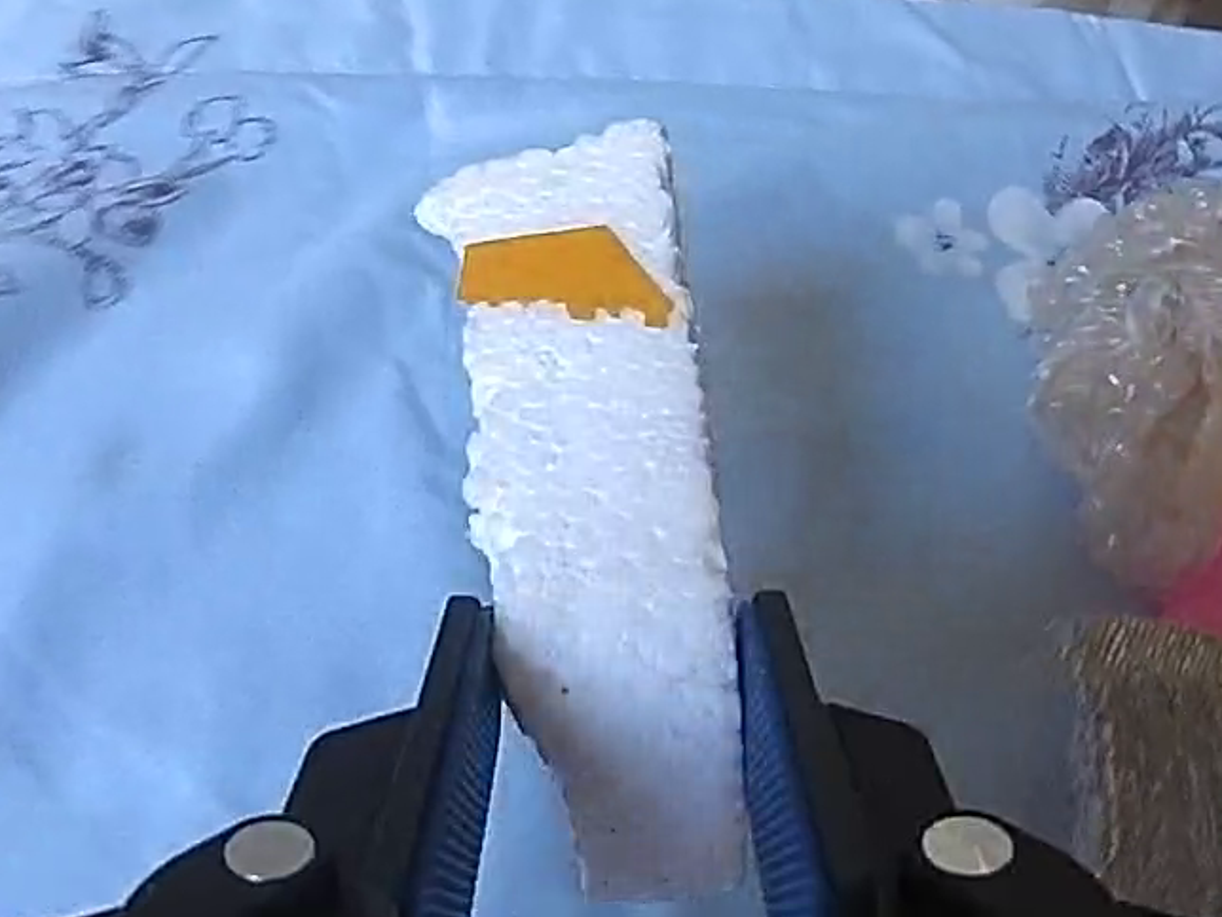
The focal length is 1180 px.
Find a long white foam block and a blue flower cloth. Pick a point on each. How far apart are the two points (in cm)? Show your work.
Long white foam block: pixel (602, 496), depth ≈ 12.7 cm
Blue flower cloth: pixel (23, 570), depth ≈ 17.2 cm
Gap across the image ≈ 9.8 cm
Depth gap = 17.2 - 12.7 = 4.5 cm
Total distance = √(gap across the image² + depth gap²) = √(9.8² + 4.5²) = 10.8 cm
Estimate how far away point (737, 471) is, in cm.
21.1
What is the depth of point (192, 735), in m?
0.16
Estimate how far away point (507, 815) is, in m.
0.16
